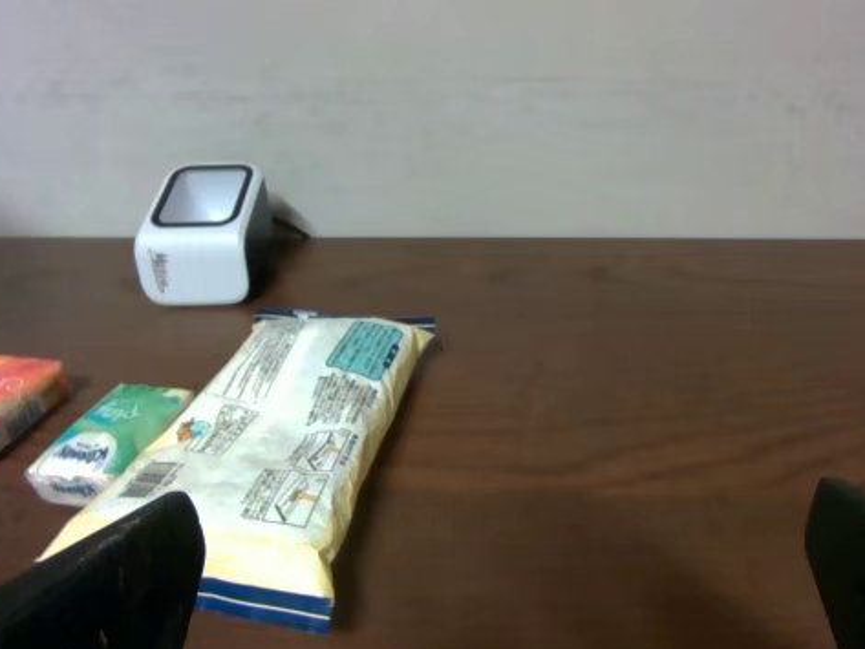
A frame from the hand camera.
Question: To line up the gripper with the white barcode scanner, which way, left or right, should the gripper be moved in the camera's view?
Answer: left

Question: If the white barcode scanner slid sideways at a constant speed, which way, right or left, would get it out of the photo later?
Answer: right

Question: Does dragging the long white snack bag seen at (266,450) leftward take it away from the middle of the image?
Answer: yes

